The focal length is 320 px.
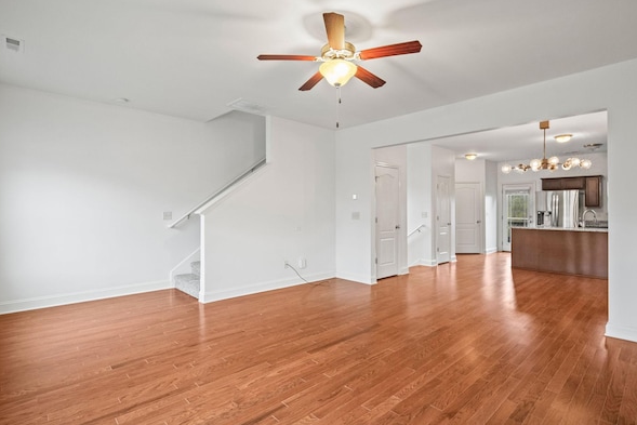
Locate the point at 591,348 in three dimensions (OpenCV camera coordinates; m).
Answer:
(2.69, 1.34, 3.22)

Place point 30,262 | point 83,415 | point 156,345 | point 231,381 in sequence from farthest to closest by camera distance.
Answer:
1. point 30,262
2. point 156,345
3. point 231,381
4. point 83,415

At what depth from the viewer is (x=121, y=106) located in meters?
5.02

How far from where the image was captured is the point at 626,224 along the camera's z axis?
345cm

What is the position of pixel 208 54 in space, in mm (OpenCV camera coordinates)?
(-1123, -1611, 3280)

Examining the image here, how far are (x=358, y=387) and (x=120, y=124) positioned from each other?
5.04 meters

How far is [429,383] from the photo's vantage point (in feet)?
8.52

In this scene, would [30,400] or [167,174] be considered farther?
[167,174]

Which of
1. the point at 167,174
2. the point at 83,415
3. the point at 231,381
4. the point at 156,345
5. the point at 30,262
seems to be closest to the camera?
the point at 83,415

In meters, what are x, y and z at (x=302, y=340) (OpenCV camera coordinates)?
(-0.17, 1.35, 3.47)

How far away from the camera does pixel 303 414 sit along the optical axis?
7.28ft

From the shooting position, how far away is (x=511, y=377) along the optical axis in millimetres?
2677

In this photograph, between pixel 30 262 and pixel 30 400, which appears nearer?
pixel 30 400

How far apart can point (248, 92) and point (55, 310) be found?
3897mm

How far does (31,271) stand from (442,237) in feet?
27.0

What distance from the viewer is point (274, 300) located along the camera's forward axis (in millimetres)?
4974

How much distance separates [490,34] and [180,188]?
5.02 metres

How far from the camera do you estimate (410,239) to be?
314 inches

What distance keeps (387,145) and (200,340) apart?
4191 mm

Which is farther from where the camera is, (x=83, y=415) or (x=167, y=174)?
(x=167, y=174)

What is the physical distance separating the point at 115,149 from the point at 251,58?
3.03 metres

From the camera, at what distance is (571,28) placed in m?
2.80

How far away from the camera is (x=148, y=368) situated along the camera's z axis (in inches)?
113
